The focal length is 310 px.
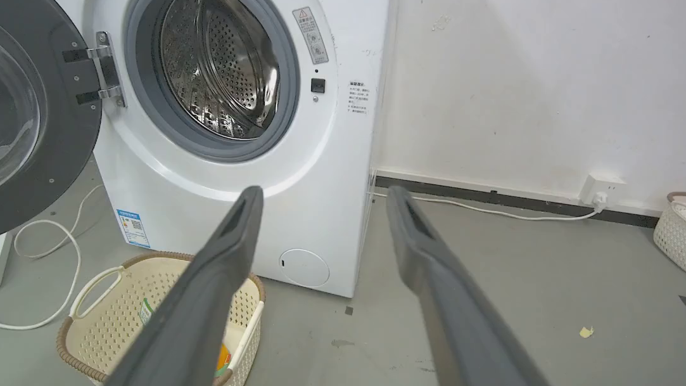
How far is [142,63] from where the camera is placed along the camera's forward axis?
54.1 centimetres

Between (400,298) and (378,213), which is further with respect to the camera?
(378,213)

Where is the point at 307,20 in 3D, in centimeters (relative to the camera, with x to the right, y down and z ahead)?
(-5.1, -25.3, 43.9)

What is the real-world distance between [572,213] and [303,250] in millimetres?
936

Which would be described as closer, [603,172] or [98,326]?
[98,326]

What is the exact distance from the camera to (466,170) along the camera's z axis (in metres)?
1.078

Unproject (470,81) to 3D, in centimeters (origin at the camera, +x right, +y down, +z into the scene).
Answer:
(37.6, -33.0, 92.9)

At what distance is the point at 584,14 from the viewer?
794mm

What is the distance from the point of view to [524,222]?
3.442ft

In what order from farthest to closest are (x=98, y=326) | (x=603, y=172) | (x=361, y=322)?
(x=603, y=172)
(x=361, y=322)
(x=98, y=326)

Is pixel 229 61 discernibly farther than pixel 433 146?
No

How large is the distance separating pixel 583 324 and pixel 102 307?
0.991m

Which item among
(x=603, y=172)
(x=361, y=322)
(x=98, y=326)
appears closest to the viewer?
(x=98, y=326)

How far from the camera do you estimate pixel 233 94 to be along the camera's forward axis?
0.870 meters

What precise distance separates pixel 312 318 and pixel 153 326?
2.224 feet

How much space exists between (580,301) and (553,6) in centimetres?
74.1

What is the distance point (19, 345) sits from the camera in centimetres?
55.9

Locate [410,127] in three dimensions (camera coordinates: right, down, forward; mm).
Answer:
(222, -219, 1035)

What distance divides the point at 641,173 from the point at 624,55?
37.8cm

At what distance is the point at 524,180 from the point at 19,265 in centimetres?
149.6

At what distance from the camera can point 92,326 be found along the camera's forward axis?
1.653 feet

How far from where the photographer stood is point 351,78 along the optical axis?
0.452 metres

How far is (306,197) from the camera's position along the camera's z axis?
1.903 ft
